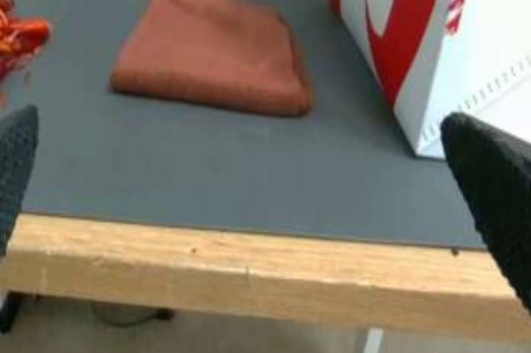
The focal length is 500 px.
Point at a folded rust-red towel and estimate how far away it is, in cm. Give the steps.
Position in the image: (210, 44)
Opposite edges: (135, 27), (301, 53)
Size in pixels = √((301 - 135)² + (53 - 27)²) = 168 px
Real size ≈ 14.1 cm
Depth = focal length × real size / size in pixels = 500 × 14.1 / 168 = 42.0 cm
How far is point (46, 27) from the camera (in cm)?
42.6
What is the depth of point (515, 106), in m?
0.315
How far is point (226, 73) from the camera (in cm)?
36.9
